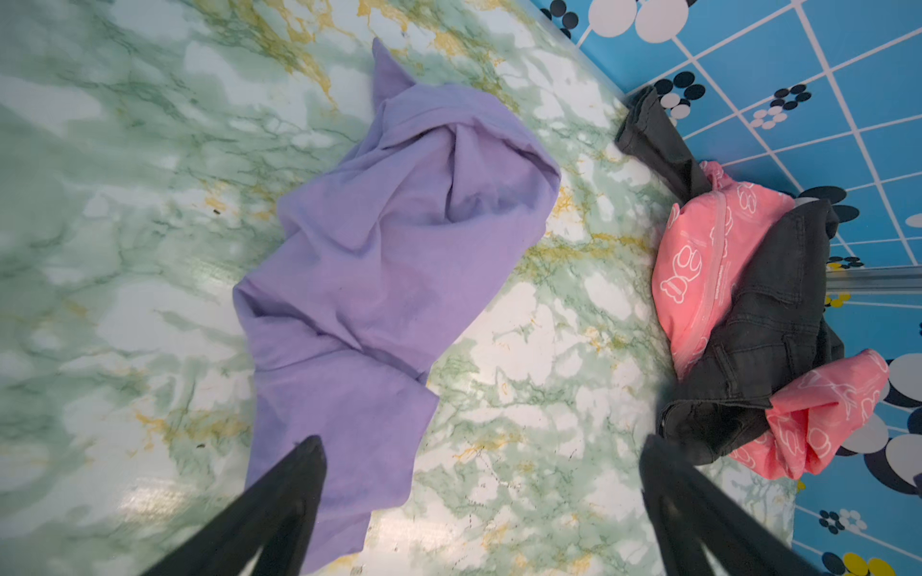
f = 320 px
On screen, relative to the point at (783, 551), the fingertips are higher.
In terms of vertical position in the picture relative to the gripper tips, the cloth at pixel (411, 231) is further up.
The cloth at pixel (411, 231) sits 17.1 centimeters from the gripper's fingertips.
